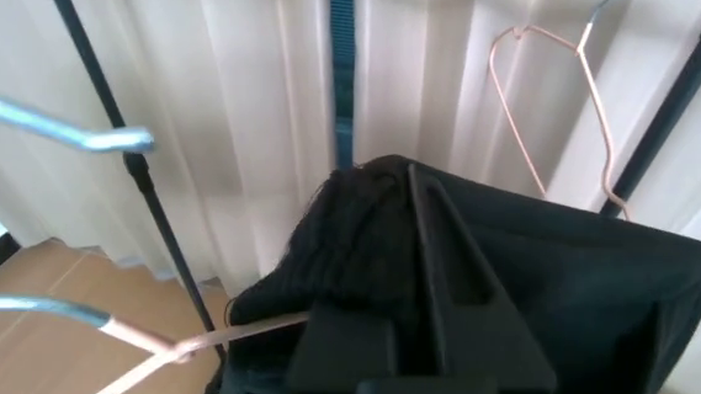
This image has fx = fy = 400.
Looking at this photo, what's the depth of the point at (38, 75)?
853 millimetres
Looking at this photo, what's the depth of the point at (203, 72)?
730 millimetres
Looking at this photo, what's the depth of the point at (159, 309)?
1322 millimetres
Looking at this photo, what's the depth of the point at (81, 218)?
1275 millimetres
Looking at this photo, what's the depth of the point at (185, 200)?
1008 millimetres
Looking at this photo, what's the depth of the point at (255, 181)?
896 millimetres
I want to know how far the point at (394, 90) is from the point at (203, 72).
352 millimetres
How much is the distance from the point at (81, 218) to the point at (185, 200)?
516 millimetres
